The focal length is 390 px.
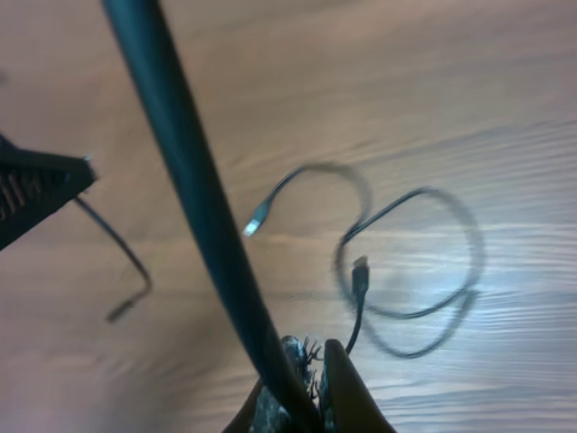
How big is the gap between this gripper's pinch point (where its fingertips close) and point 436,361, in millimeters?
347

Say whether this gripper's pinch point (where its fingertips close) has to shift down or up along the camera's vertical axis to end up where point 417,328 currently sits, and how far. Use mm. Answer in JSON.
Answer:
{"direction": "down", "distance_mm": 85}

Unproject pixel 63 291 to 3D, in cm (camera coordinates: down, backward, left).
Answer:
(11.6, -62.8, 34.5)

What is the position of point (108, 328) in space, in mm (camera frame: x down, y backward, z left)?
(158, -570, 251)

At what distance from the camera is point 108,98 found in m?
0.735

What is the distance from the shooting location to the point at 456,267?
40.7cm

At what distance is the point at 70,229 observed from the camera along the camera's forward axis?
2.184ft

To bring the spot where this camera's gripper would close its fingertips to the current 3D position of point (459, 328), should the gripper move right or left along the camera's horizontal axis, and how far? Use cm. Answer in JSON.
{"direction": "right", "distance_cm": 16.9}

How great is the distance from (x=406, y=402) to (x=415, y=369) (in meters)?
0.033

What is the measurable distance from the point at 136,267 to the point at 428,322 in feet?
1.350

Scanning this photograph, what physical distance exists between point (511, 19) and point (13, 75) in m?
0.970

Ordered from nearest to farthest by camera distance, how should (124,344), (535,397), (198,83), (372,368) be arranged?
(535,397)
(372,368)
(124,344)
(198,83)

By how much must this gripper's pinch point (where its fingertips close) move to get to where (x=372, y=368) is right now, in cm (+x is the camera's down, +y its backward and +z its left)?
(12.8, -31.7, -8.3)

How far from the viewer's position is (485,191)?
0.418 metres

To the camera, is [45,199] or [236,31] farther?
[236,31]

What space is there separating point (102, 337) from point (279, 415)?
587mm

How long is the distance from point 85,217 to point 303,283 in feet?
1.317

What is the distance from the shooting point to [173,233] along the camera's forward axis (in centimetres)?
57.6

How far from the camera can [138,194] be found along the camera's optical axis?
2.060 ft

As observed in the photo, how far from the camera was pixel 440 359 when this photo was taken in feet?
1.271

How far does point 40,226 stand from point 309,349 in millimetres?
531

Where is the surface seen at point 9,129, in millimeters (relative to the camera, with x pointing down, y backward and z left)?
(-177, -831, 562)

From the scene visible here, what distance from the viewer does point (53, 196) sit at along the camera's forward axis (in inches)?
8.80

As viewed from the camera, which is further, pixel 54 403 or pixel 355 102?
pixel 54 403

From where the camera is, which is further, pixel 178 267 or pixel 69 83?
pixel 69 83

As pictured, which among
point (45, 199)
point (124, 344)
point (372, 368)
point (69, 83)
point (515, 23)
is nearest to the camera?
point (45, 199)

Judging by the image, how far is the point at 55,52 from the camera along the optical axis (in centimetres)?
79.5
